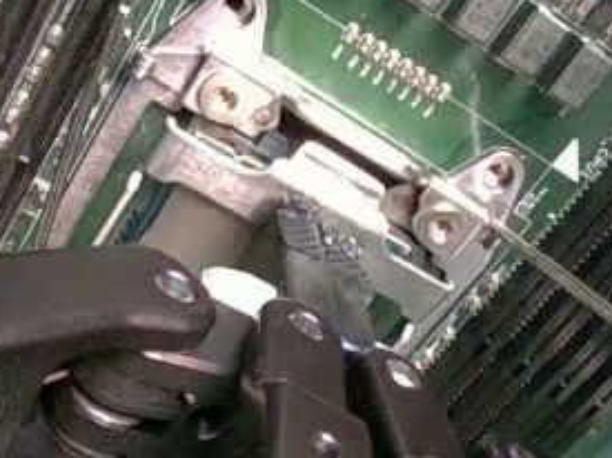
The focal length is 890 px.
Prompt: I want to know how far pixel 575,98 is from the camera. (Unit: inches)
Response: ~6.1 inches

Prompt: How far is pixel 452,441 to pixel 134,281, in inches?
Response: ~1.8 inches

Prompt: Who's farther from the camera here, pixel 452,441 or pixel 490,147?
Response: pixel 490,147

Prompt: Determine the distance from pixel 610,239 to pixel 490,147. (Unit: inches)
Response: ~1.2 inches

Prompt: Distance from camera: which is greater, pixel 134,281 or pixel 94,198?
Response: pixel 94,198

